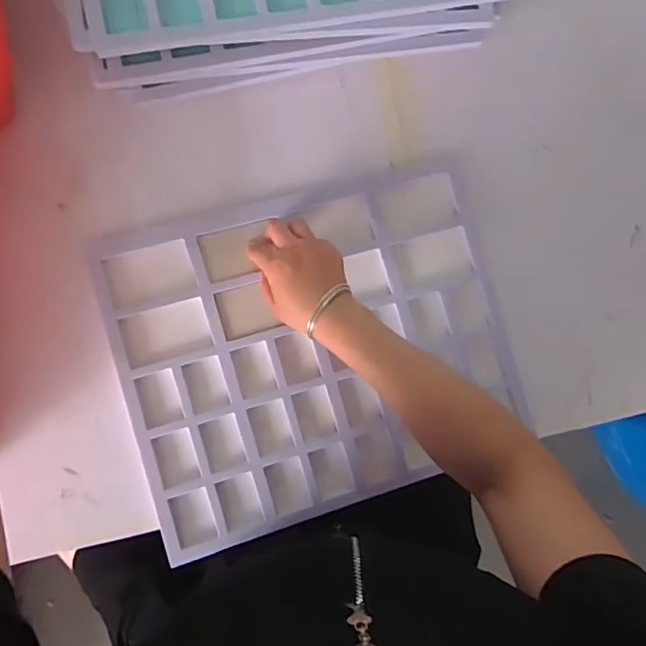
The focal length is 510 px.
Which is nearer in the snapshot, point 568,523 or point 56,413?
point 568,523

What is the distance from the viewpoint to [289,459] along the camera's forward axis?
557 mm

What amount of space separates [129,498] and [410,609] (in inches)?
12.07

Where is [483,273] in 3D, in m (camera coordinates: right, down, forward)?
(0.186, -0.057, 0.589)

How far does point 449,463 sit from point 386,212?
0.309 metres

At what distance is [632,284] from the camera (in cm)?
63.8

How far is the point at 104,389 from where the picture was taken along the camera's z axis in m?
0.534

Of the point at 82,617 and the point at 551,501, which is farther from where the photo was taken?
the point at 82,617

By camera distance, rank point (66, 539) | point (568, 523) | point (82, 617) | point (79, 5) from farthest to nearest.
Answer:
point (82, 617) > point (66, 539) > point (79, 5) > point (568, 523)

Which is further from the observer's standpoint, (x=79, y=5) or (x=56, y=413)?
(x=56, y=413)

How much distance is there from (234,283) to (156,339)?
10.2cm

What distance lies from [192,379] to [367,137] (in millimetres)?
349

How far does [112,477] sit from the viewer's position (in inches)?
21.00

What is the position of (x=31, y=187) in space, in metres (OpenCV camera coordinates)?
(-0.306, -0.142, 0.533)

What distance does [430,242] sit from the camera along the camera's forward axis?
585mm

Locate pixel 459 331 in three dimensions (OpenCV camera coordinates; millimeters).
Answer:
(157, 9, 581)

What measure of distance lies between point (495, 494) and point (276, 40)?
473 mm

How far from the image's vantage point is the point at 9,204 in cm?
52.5

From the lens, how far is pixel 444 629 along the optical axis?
47.9 cm

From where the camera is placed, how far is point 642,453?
114.7cm

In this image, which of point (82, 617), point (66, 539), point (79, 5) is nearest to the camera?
point (79, 5)

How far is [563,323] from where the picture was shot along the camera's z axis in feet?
2.425

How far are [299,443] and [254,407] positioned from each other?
63 mm
